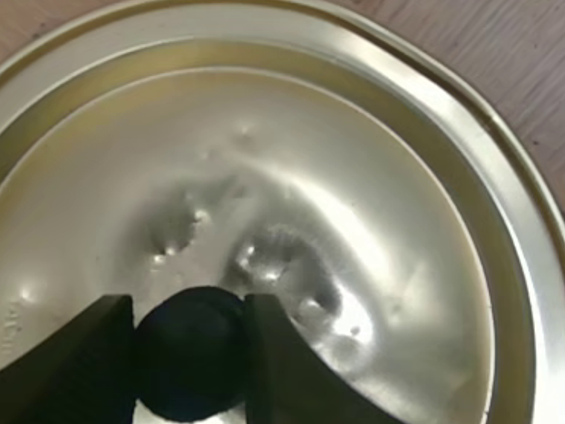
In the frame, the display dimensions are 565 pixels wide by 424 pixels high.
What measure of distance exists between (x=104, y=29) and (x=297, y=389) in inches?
3.93

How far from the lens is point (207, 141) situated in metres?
0.143

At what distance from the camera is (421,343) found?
140 mm

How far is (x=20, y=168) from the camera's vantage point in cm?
14.6

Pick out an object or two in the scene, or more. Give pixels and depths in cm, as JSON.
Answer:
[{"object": "black lid knob", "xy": [191, 354], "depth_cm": 12.1}]

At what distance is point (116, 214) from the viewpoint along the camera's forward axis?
14.4 cm

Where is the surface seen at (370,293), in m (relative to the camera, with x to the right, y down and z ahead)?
(0.020, 0.019, 0.140)

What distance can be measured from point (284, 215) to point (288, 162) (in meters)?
0.013

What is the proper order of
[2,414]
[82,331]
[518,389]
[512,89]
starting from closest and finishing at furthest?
[2,414] → [82,331] → [518,389] → [512,89]

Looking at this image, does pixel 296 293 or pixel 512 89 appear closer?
pixel 296 293

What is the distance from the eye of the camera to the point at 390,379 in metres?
0.140

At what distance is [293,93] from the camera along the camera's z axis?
0.464ft

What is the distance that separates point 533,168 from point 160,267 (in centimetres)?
8.8

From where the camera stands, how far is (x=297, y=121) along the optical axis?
5.56 inches

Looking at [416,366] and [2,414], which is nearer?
[2,414]

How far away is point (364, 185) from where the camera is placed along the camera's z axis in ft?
0.461

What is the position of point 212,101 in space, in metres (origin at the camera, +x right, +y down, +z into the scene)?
(-0.017, -0.027, 0.143)

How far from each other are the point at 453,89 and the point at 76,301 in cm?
10.2
